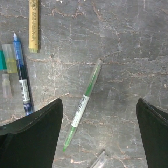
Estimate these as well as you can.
Which way must you shift to be aligned with the yellow-tinted cap @ (9, 58): left or right? Answer in JSON.
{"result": "left"}

How far do I shift left or right to line up with the pale green pen @ (84, 99) in millimetres? Roughly is fine. Answer in JSON. Use signs: + is right.
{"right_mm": -21}

Find the left/right offset of the tan-yellow pen @ (33, 24) relative to the tips of the gripper. (Unit: millimetres) Roughly is fine. Answer in JSON. Use signs: + is right.
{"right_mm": -86}

With 80 mm more along my pointing direction, would I still be short of the blue pen @ (22, 84)? Answer in JSON.
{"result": false}

how far left or right do the fingers have to go to be in line with the blue pen @ (22, 84)
(Unit: millimetres) Roughly is fine. Answer in JSON. Positive means right.
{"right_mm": -106}

